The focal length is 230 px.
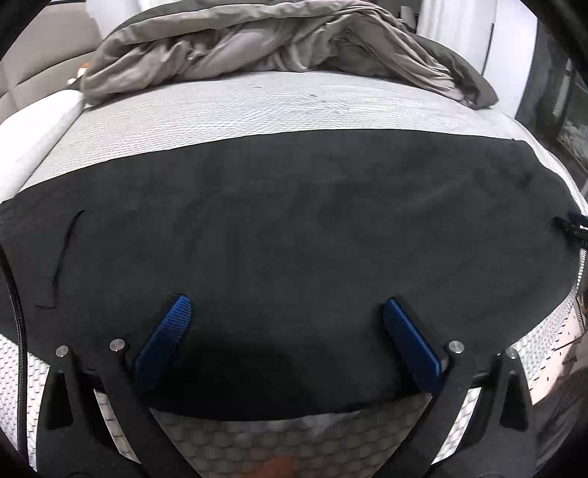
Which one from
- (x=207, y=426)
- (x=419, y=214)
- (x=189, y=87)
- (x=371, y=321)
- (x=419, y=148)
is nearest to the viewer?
(x=207, y=426)

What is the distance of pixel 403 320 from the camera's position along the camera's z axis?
4.03 inches

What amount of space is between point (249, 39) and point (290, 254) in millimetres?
545

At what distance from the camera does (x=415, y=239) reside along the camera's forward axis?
0.16 metres

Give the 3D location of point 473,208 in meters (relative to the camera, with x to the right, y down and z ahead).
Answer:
(0.194, -0.032, 0.195)

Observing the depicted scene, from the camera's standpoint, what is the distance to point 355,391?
10.8 centimetres

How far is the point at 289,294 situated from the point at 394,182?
15.1 centimetres

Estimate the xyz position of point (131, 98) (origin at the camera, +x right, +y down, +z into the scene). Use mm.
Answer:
(-405, -349, 396)

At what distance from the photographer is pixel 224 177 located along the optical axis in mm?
192

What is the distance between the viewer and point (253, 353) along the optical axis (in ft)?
0.39

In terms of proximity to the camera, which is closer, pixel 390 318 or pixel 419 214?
pixel 390 318

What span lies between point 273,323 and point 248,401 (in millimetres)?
48

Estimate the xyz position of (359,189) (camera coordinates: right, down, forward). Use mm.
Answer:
(57, -43, 194)

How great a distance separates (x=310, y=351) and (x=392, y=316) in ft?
0.16

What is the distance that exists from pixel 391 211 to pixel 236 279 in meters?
0.13

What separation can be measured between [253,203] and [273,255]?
0.05 m

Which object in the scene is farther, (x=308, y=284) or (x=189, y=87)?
(x=189, y=87)

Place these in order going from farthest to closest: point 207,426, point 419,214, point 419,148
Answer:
point 419,148
point 419,214
point 207,426

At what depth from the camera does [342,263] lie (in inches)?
5.72

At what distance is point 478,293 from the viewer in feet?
0.47

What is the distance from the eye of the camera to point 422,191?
201 mm

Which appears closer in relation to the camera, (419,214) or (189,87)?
(419,214)

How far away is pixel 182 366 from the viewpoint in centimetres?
10.7
